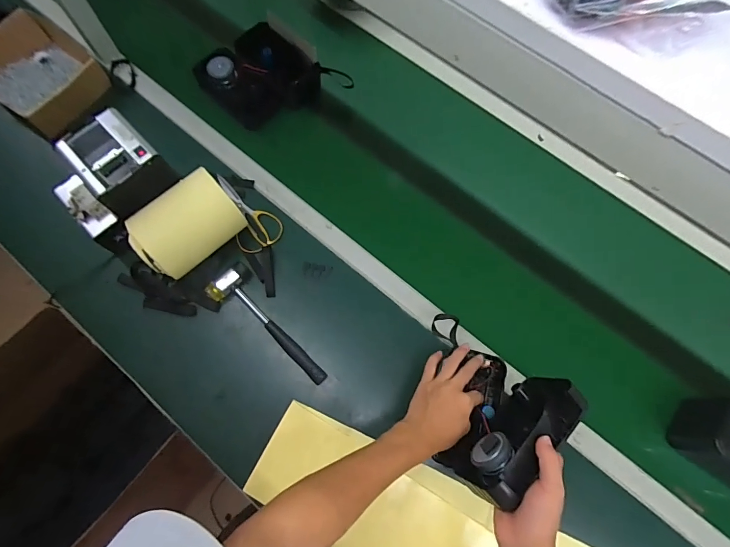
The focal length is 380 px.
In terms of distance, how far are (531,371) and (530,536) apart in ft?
0.933

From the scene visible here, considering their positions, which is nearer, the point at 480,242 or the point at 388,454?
the point at 388,454

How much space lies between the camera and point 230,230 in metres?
0.656

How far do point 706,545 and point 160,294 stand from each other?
947 mm

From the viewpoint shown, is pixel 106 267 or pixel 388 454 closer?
pixel 388 454

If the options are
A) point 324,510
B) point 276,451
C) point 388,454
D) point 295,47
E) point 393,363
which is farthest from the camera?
point 295,47

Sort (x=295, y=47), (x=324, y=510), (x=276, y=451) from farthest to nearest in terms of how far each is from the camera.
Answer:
(x=295, y=47)
(x=276, y=451)
(x=324, y=510)

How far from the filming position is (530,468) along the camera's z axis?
448 millimetres

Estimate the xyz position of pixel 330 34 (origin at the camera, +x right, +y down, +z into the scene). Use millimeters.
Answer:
(-68, -446, 732)

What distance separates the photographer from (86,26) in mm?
714

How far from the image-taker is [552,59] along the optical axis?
0.244 meters

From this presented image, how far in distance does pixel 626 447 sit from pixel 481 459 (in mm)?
303

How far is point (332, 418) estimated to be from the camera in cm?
61.0

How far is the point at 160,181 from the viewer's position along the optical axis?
2.000ft

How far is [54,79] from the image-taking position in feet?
2.483

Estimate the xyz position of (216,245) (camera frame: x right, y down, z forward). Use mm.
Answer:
(-259, -47, 655)

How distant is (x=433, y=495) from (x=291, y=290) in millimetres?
403

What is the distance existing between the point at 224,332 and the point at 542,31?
1.942ft

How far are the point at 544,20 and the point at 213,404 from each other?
0.645 meters

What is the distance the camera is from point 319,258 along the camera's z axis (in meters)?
0.697

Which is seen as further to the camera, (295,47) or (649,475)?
(295,47)

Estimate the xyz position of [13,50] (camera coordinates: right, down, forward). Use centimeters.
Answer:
(-69.3, -43.9, 72.8)

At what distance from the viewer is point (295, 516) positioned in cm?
36.9
